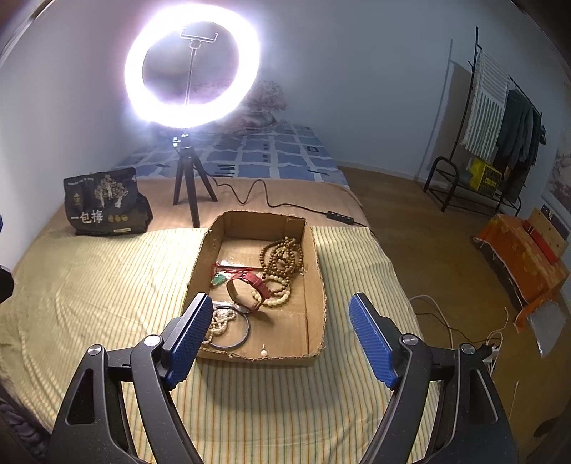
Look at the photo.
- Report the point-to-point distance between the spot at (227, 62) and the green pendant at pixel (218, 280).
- About 39.1 cm apart.
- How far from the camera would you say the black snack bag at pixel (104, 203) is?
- About 36.1 cm.
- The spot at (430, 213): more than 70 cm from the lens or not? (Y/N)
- Y
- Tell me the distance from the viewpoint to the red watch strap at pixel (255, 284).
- Depth: 28.2 cm.
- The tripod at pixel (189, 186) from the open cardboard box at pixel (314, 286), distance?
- They're about 32.5 cm apart.
